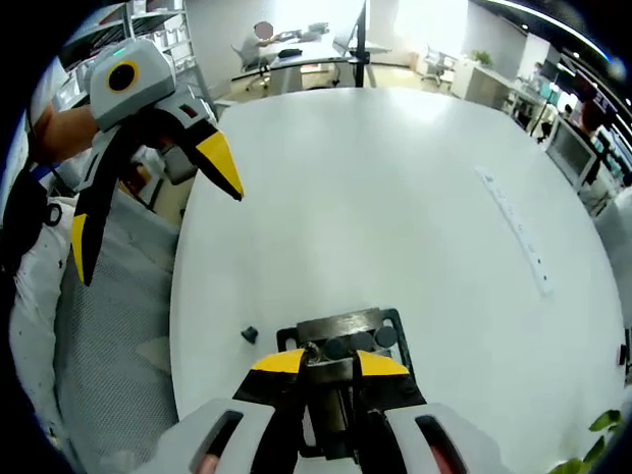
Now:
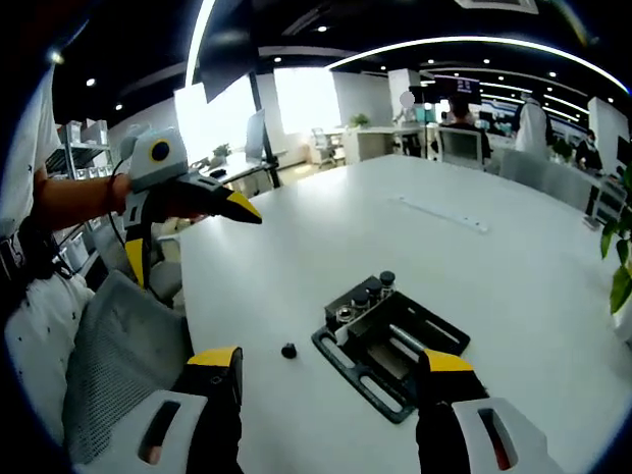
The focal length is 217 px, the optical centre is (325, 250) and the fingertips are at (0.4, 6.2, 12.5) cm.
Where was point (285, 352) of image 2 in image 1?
[246, 335]
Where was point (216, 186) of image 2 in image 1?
[197, 117]
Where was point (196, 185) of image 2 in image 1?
[174, 115]
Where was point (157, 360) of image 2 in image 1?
[141, 285]
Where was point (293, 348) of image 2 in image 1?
[255, 335]
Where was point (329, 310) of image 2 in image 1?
[300, 330]
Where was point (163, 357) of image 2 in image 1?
[147, 281]
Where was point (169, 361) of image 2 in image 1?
[149, 290]
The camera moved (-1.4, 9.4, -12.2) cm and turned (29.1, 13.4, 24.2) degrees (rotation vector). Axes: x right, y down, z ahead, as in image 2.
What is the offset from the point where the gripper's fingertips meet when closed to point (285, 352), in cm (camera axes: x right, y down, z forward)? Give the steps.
Same point in image 1: (246, 335)
Lens distortion: small
Corrected for the turn = (246, 335) rotated by (-29.1, -13.4, -24.2) degrees = (226, 610)
Disparity in y = 610 - 352 = 258 px
Pixels from centre = 610 - 250 = 360 px
Depth = (focal length · move down - pixels from centre · move ahead) / disparity = (217 · 9.4 - 360 · (-12.2)) / 258 = (2039.8 - (-4392)) / 258 = 6431.8 / 258 = 24.9 cm
Right of the camera ≈ -5.0 cm
Down from the camera ≈ 12.9 cm
From the fingertips = (right, down, depth) - fingertips = (-5.0, 12.9, 24.9) - (0.4, 6.2, 12.5) = (-5.4, 6.7, 12.4) cm
Between the fingers? no
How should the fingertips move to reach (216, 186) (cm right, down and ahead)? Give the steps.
Same point in image 1: (197, 117)
Lens distortion: large, but it mostly cancels out here
Corrected for the turn = (197, 117) rotated by (-29.1, -13.4, -24.2) degrees = (110, 303)
Disparity in y = 303 - 186 = 117 px
Pixels from centre = 303 - 250 = 53 px
Depth = (focal length · move down - pixels from centre · move ahead) / disparity = (217 · 9.4 - 53 · (-12.2)) / 117 = (2039.8 - (-646.6)) / 117 = 2686.4 / 117 = 23.0 cm
Right of the camera ≈ -13.1 cm
Down from the camera ≈ -7.7 cm
From the fingertips = (right, down, depth) - fingertips = (-13.1, -7.7, 23.0) - (0.4, 6.2, 12.5) = (-13.5, -13.9, 10.5) cm
Between the fingers? no
